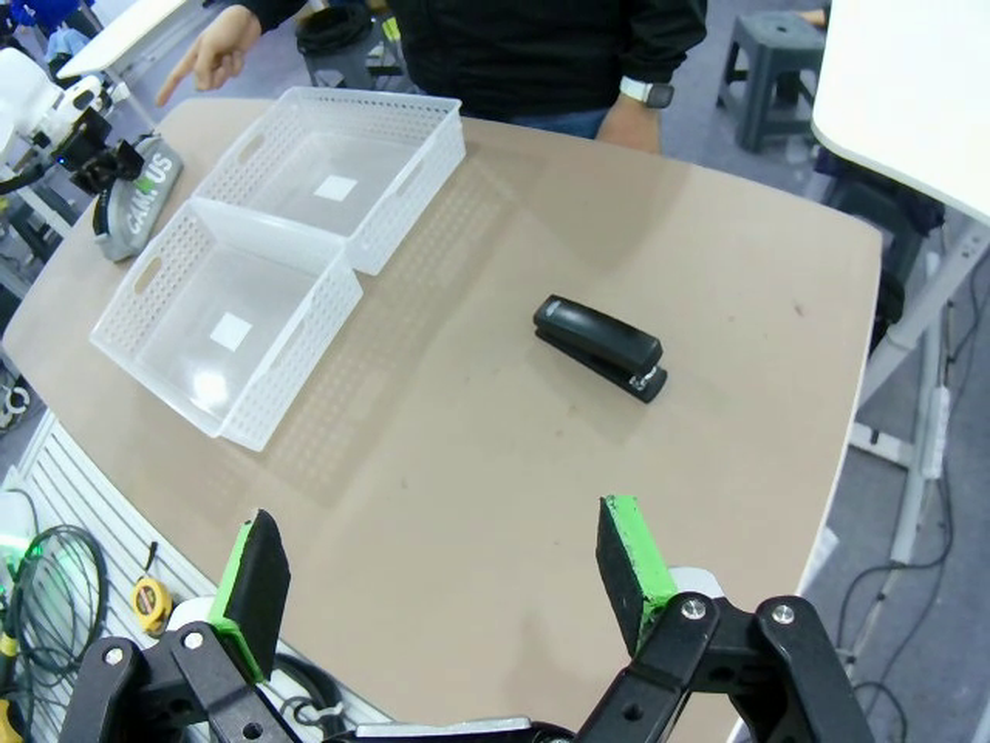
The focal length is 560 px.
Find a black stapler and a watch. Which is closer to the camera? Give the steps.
Black stapler: at (610, 347), depth ≈ 42.1 cm
Watch: at (652, 93), depth ≈ 57.2 cm
Comparison: 42.1 < 57.2
Closer: black stapler
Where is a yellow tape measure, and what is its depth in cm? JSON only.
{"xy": [149, 599], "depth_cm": 57.3}
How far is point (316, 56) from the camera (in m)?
1.661
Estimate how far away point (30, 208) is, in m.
2.090
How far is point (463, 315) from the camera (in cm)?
52.3
